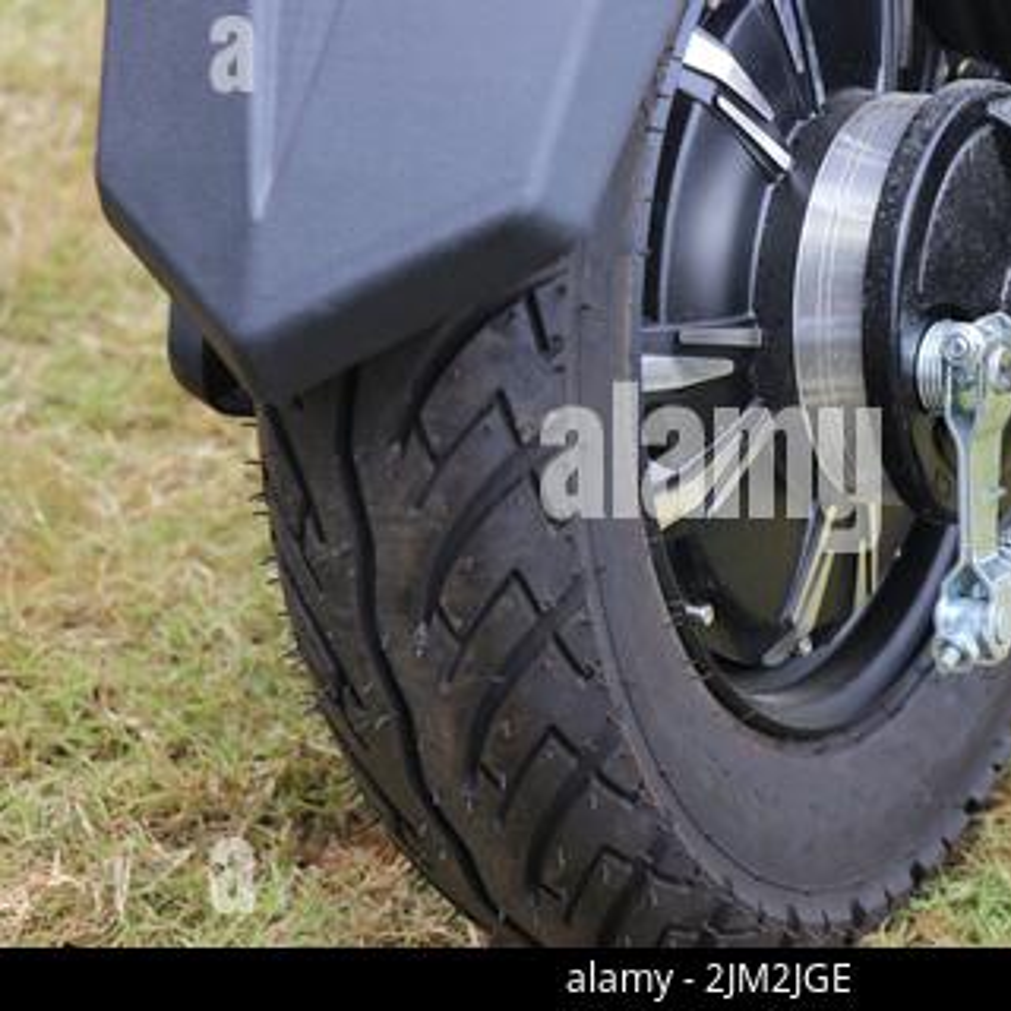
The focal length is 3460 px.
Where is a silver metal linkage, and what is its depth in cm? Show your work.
Location: (977, 440)
Edge pixels: (993, 317), (996, 665)
Span in pixels = √((996 - 993)² + (665 - 317)²) = 348 px
Physical span ≈ 10.9 cm
Distance from the camera = focal length × physical span / span in pixels = 3460 × 10.9 / 348 = 108.4 cm
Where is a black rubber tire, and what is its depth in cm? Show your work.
Location: (589, 658)
Edge pixels: (292, 405), (873, 924)
Span in pixels = √((873 - 292)² + (924 - 405)²) = 779 px
Physical span ≈ 22.8 cm
Distance from the camera = focal length × physical span / span in pixels = 3460 × 22.8 / 779 = 101.3 cm
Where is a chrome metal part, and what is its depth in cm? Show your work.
Location: (841, 260)
Edge pixels: (823, 456), (870, 102)
Span in pixels = √((870 - 823)² + (456 - 102)²) = 357 px
Physical span ≈ 11.1 cm
Distance from the camera = focal length × physical span / span in pixels = 3460 × 11.1 / 357 = 107.6 cm
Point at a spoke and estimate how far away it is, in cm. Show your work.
Location: (807, 586)
Edge pixels: (785, 661), (832, 507)
Span in pixels = √((832 - 785)² + (661 - 507)²) = 161 px
Physical span ≈ 5.4 cm
Distance from the camera = focal length × physical span / span in pixels = 3460 × 5.4 / 161 = 116.0 cm
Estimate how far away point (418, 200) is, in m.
0.921
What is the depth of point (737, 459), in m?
1.095
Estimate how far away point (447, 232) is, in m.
0.920
